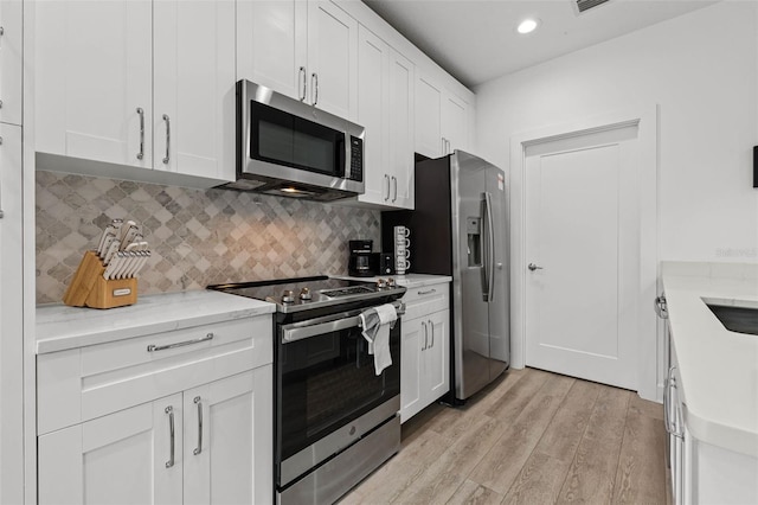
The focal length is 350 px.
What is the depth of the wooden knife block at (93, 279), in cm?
135.8
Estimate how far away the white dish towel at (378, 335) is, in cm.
182.3
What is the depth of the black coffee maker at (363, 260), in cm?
264.8
